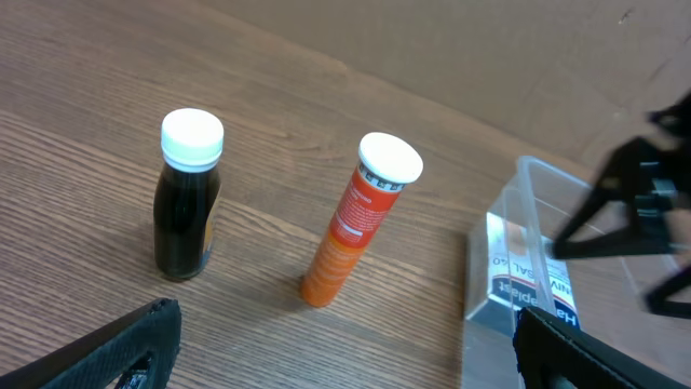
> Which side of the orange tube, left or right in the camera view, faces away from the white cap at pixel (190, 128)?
right
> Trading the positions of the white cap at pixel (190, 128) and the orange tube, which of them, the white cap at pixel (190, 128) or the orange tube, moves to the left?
the orange tube
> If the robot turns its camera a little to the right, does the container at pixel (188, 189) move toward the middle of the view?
no
